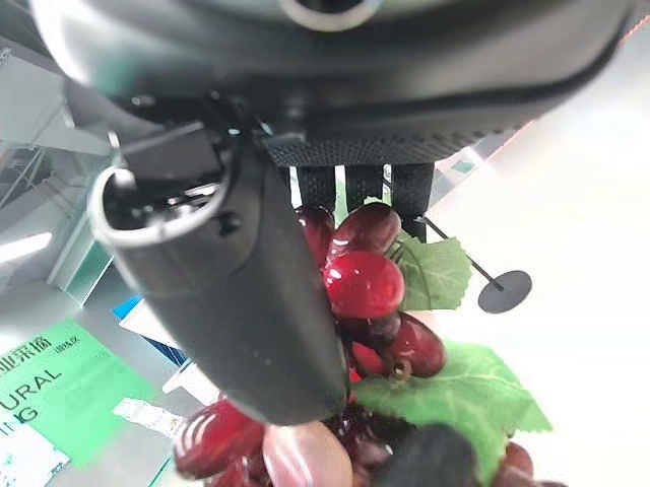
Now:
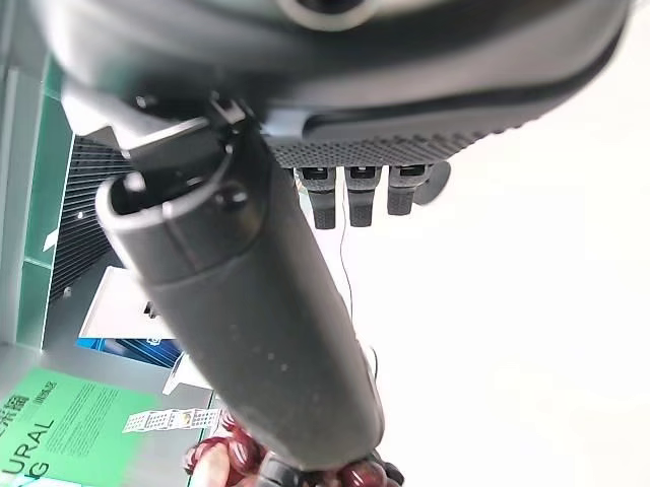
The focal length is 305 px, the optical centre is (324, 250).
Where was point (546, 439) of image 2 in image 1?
out of view
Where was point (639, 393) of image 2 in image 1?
out of view
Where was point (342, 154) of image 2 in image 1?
on the gripper
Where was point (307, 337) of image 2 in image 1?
on the gripper
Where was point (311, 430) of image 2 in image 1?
on the gripper
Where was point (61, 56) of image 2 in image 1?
on the gripper
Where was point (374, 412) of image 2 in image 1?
on the gripper
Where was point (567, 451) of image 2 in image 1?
out of view
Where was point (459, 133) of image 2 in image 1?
on the gripper
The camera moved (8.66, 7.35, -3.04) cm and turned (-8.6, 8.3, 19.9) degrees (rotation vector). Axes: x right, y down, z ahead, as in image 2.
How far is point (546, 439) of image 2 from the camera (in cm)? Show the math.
Match in image 1: out of view, so can't triangulate
Estimated depth ≈ 68.0 cm
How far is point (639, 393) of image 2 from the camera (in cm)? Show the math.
Match in image 1: out of view, so can't triangulate
Estimated depth ≈ 57.1 cm
